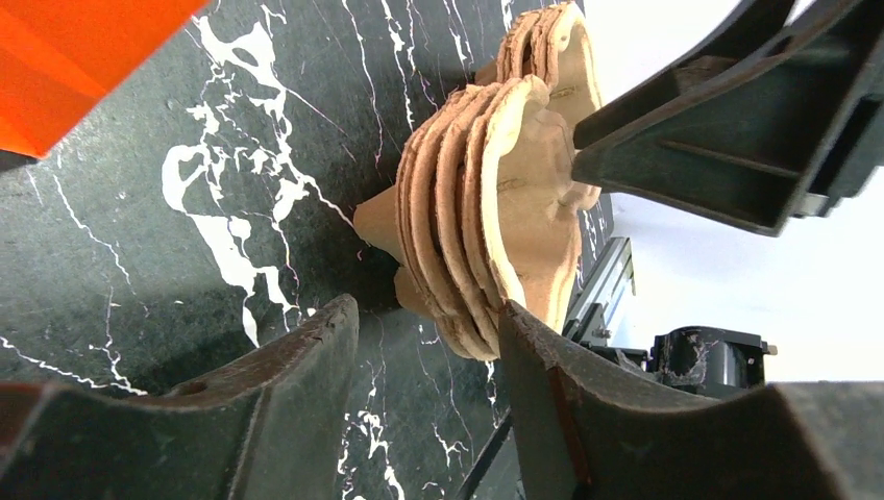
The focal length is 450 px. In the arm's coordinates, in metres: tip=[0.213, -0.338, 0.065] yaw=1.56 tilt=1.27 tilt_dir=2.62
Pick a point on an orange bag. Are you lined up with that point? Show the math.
Orange bag: pixel (75, 42)
Where the gripper would land if lowered vertically: (317, 307)
Gap right in the picture ≈ -0.102 m
Gap up in the picture ≈ 0.038 m
Picture right, in the arm's axes = (cos(yaw), sin(yaw)) = (cos(1.56), sin(1.56)) = (0.011, 1.000)
Picture up, in the arm's axes = (-sin(yaw), cos(yaw)) = (-1.000, 0.011)
Move = gap right * picture right + gap up * picture up = -0.102 * (0.011, 1.000) + 0.038 * (-1.000, 0.011) = (-0.039, -0.102) m
Goal = tip + move = (0.213, -0.338) + (-0.039, -0.102) = (0.174, -0.440) m
Length of the move = sqrt((-0.039)^2 + (-0.102)^2) = 0.109 m
Lined up (within 0.02 m)? 0.109 >= 0.02, so no
